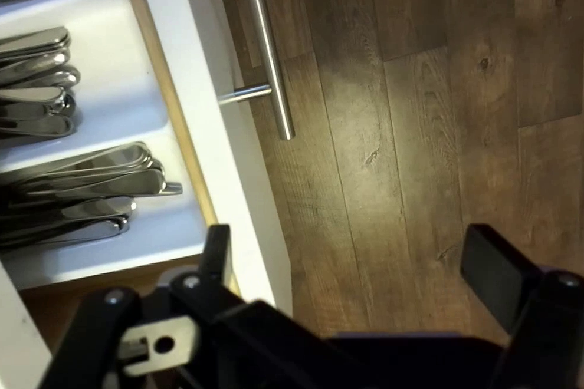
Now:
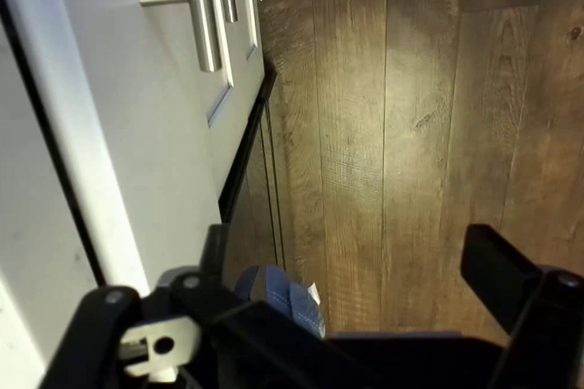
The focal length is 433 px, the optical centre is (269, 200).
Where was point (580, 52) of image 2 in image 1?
[493, 78]
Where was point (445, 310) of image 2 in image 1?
[432, 328]
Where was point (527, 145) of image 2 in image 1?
[468, 165]
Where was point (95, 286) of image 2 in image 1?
[40, 337]
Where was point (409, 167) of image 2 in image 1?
[368, 200]
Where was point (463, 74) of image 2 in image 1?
[397, 112]
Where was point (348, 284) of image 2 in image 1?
[337, 317]
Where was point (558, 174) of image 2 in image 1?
[503, 185]
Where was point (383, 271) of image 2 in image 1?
[366, 299]
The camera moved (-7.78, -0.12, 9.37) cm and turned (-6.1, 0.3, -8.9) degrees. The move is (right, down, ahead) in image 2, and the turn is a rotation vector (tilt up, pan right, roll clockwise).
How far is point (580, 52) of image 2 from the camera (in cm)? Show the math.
Match in image 1: (493, 78)
Lens distortion: small
Without the rotation = (493, 78) rotated by (6.1, -0.3, 8.9) degrees = (518, 65)
Shift in x = 518 - 580 = -62 px
Pixels from centre = 518 - 269 = 249 px
Depth = (focal length * move right - pixels from centre * move ahead) / shift = (433 * (-7.78) - 249 * 9.37) / (-62) = (-3368.74 - 2333.13) / (-62) = -5701.87 / (-62) = 92.0 cm
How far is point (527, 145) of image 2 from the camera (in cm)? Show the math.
Match in image 1: (468, 165)
Lens distortion: small
Without the rotation = (468, 165) rotated by (6.1, -0.3, 8.9) degrees = (474, 150)
Shift in x = 474 - 527 = -53 px
Pixels from centre = 474 - 269 = 205 px
Depth = (focal length * move right - pixels from centre * move ahead) / shift = (433 * (-7.78) - 205 * 9.37) / (-53) = (-3368.74 - 1920.85) / (-53) = -5289.59 / (-53) = 99.8 cm
